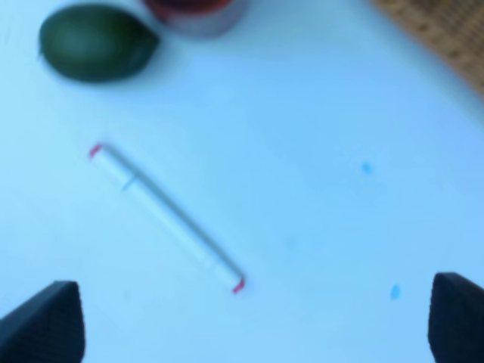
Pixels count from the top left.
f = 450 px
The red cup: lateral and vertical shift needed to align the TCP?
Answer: Translate 1.3 inches left and 2.6 inches up.
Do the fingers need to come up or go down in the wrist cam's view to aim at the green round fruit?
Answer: Move the hand up.
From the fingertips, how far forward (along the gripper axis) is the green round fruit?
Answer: Something like 8.1 inches.
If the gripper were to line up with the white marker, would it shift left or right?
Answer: Should be left.
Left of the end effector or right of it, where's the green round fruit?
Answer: left
